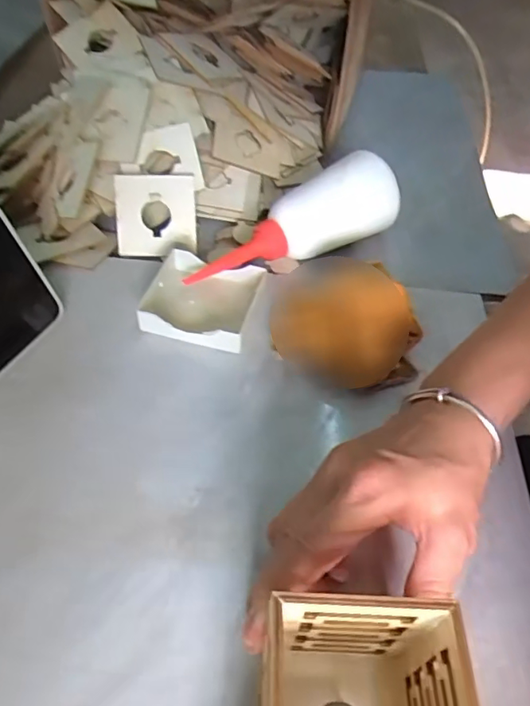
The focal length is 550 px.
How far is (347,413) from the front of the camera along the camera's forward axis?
347mm

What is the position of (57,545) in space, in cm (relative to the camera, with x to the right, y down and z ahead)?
(-10.6, 9.8, 28.1)

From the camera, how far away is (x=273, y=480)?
12.35 inches

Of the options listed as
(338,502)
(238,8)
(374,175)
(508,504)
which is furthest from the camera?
(238,8)

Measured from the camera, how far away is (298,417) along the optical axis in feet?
1.122

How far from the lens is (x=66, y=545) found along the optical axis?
281 millimetres

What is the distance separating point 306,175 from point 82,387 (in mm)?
298

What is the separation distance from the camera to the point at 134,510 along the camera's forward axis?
29.7 centimetres

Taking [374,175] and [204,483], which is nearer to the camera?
[204,483]

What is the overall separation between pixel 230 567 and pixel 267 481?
5.2 cm

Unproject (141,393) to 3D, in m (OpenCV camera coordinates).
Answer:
(-0.080, 0.026, 0.353)

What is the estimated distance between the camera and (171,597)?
27.1 cm

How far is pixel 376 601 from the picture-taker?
0.196 meters

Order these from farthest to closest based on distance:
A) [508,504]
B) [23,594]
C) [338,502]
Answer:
[508,504]
[23,594]
[338,502]

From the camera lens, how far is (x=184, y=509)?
0.987 ft

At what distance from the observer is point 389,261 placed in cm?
47.0

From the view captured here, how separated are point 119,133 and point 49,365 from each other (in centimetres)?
21.1

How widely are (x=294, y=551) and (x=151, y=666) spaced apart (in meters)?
0.090

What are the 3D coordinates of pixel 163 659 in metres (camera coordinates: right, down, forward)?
(-0.047, 0.142, 0.254)

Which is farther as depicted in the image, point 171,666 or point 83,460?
point 83,460

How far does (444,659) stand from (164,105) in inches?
17.13

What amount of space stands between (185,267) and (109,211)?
0.088 meters

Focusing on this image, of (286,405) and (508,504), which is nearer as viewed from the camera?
(508,504)
